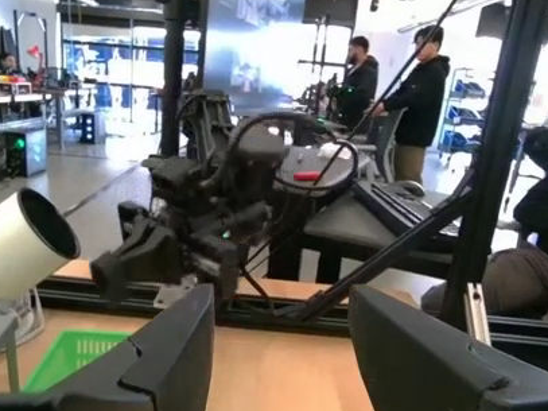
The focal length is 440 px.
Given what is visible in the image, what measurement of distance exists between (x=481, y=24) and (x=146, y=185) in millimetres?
3863

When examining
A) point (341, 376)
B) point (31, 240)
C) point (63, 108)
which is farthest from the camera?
point (63, 108)

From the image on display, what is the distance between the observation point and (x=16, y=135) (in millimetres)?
4275

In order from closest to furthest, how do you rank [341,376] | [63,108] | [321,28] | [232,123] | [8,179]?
[341,376]
[232,123]
[8,179]
[321,28]
[63,108]

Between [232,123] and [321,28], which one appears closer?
[232,123]

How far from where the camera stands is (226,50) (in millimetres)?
984

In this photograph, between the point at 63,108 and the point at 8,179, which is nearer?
the point at 8,179

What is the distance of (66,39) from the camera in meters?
5.09

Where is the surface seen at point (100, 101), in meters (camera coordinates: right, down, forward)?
(-2.137, -1.270, 5.243)

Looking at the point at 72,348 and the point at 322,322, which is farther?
the point at 322,322

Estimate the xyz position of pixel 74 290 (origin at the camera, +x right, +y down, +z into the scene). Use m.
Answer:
(-0.313, 0.133, 0.657)

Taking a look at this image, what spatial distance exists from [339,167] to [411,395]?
1.13 meters

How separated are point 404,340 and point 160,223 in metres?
0.39

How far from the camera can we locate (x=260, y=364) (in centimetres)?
55.8

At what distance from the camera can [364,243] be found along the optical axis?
2.900 feet

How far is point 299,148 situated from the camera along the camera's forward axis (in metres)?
1.39

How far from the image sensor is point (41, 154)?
455.2 centimetres

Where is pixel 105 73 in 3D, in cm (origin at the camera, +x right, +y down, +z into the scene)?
(-204.4, -159.5, 518.8)

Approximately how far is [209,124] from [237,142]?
18.7 cm

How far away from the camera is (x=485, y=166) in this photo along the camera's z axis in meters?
0.58

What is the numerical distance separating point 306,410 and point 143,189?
404.9 centimetres

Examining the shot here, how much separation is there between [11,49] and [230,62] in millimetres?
4697

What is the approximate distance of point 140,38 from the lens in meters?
5.21
